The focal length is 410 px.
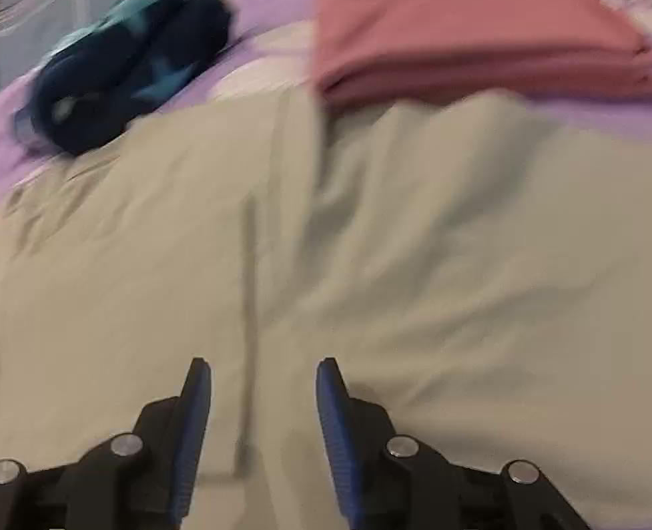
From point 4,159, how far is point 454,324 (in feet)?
2.11

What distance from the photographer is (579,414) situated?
0.10 meters

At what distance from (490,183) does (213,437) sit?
141 millimetres

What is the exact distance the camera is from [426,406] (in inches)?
4.54

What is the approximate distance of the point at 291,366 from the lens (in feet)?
0.47

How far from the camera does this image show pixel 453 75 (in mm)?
172

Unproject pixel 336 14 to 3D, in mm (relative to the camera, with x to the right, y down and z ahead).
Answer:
(12, -148, 212)

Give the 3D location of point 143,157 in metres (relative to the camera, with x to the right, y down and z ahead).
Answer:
(-0.114, -0.069, 0.235)

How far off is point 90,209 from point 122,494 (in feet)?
0.71

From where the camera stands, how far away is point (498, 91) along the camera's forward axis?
0.17m

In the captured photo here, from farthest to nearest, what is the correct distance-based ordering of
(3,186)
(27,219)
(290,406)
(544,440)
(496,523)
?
1. (3,186)
2. (27,219)
3. (290,406)
4. (544,440)
5. (496,523)

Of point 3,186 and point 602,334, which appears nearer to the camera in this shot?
point 602,334

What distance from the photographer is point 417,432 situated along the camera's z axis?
0.11 metres

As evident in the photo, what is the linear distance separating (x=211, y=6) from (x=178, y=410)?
326mm

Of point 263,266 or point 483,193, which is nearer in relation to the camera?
point 483,193

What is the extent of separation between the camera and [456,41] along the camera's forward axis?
16.6cm

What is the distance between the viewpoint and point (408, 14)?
0.635ft

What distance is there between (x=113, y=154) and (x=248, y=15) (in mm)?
222

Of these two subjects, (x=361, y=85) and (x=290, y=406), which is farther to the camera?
(x=361, y=85)

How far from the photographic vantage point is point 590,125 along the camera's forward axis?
6.06 inches

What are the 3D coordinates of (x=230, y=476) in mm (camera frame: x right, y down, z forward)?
(-31, 75, 129)

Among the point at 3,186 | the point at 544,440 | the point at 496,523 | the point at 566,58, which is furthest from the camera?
the point at 3,186

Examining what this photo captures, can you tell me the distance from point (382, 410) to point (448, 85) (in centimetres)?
15.0
